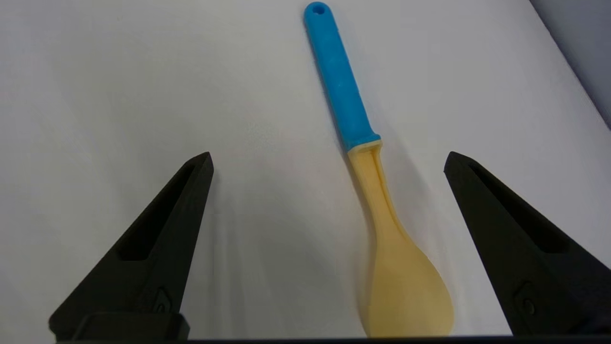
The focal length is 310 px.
Report the depth value at the point at (x=424, y=245).
Answer: 15.8 cm
Range to the white table at (x=142, y=96)?
Answer: 14.3 cm
Which is further off, the point at (x=127, y=297) or the point at (x=513, y=118)?
Answer: The point at (x=513, y=118)
Can you tell how far the point at (x=74, y=286) is from the camera?
Answer: 13.1 cm
Checking: how far is the point at (x=520, y=274) from my camera right now?
Answer: 7.8 cm
How far away from the viewer does the point at (x=125, y=155) sit?
Answer: 13.9 cm
